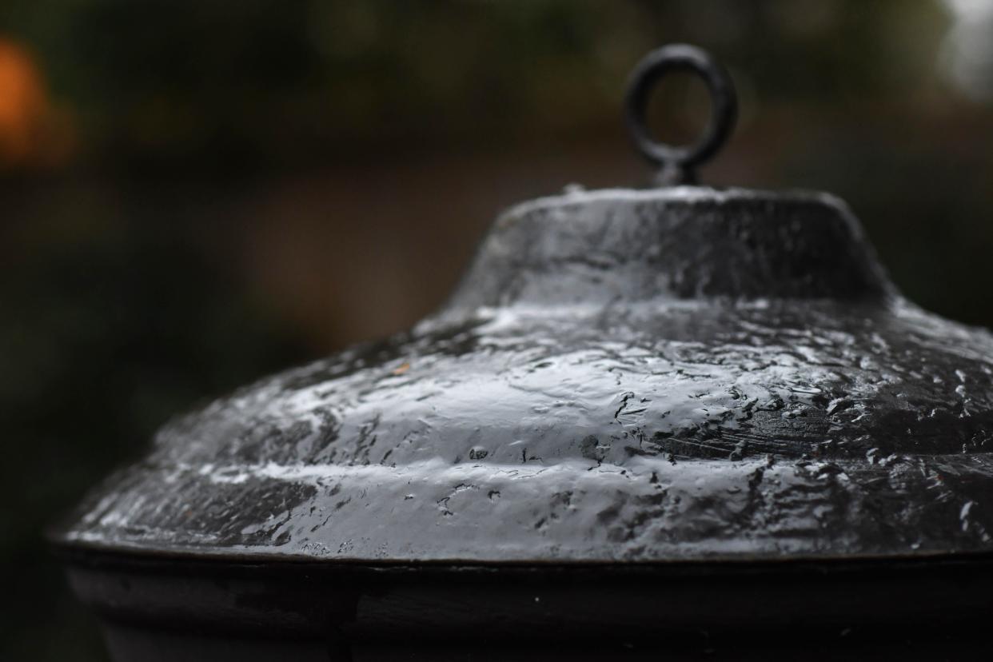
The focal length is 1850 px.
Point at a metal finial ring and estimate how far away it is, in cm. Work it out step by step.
Position in the image: (718, 114)
Edges: (679, 183), (681, 44)
Size in the image = √((681 - 679)² + (183 - 44)²) = 139 px
Actual size ≈ 3.7 cm
Distance from the camera = focal length × actual size / size in the image = 1850 × 3.7 / 139 = 49.2 cm
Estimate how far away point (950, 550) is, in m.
0.37
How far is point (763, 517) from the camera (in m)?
0.37
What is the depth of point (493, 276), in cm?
49.0
